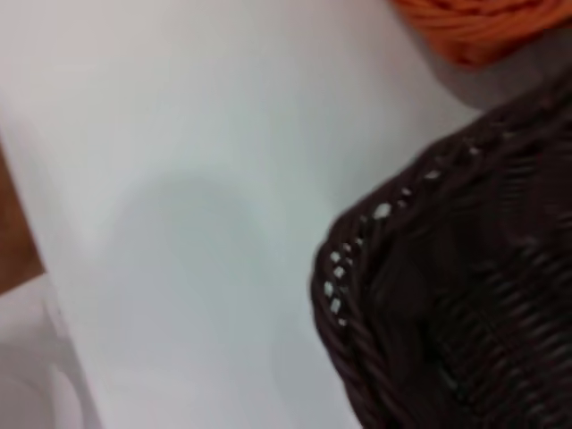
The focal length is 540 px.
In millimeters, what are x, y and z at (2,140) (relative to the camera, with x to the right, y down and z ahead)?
(-160, -41, 301)

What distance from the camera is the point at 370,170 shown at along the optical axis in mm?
274

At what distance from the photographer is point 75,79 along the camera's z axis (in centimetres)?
30.3

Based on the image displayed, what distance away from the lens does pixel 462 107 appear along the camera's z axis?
0.27 metres

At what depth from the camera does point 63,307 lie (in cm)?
27.9

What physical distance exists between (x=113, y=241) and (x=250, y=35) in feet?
0.43

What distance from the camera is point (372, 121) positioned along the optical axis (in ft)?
0.91

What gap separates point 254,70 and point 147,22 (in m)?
0.07

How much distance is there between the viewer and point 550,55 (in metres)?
0.27

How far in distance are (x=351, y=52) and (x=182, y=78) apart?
0.302 ft

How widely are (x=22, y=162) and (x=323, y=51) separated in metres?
0.17

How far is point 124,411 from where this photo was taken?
10.45 inches

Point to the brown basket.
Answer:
[428, 312]

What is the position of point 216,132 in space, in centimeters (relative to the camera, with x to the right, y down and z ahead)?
(-4.0, -4.4, 28.7)

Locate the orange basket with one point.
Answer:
(483, 27)

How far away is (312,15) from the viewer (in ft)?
0.96
